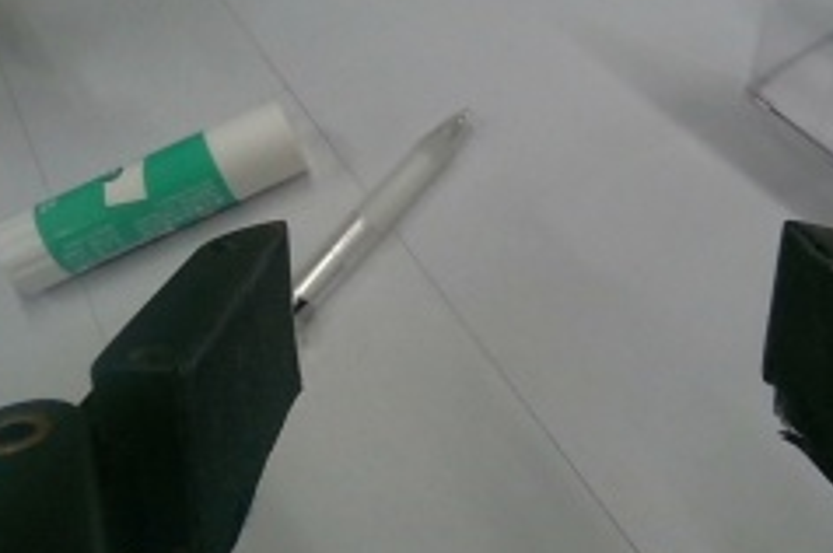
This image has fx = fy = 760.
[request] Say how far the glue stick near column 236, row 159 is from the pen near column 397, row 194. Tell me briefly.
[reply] About 5.1 centimeters.
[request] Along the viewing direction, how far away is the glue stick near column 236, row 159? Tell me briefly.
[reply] Somewhere near 23.6 centimeters.
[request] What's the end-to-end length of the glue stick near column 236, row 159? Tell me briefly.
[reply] It's about 9.6 centimeters long.
